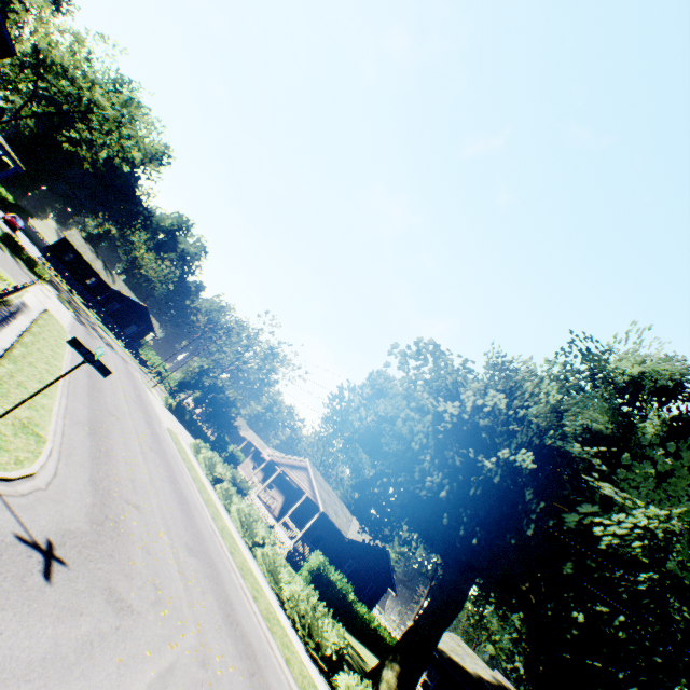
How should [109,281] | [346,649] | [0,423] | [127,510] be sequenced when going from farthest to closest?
[109,281] > [346,649] > [127,510] > [0,423]

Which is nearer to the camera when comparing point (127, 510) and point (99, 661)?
point (99, 661)

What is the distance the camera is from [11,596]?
4.65 meters

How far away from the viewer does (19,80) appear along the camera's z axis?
1661 inches

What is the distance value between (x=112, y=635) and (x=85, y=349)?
503 centimetres

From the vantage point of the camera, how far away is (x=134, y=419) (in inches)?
770

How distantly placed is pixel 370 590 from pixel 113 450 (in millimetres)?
32087

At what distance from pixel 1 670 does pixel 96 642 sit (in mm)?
1684

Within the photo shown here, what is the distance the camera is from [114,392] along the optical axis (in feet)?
68.0

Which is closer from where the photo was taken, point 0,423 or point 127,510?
point 0,423

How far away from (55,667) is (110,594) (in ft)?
7.02

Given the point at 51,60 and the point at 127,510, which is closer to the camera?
the point at 127,510

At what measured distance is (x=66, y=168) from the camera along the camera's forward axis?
76250mm

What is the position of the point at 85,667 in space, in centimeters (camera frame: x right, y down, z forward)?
(-359, 447, 478)

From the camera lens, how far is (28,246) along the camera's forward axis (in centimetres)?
4650

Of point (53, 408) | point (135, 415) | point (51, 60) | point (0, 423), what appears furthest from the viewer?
point (51, 60)

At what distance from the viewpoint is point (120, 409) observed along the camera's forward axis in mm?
18672

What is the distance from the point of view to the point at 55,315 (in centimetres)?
2353

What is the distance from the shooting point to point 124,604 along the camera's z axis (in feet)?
21.4

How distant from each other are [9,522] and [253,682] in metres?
6.83

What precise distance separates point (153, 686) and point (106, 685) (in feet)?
3.50

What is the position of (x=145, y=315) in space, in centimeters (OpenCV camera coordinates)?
(-3525, -523, 6081)

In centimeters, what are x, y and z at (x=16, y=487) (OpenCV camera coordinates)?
(-615, 268, 646)
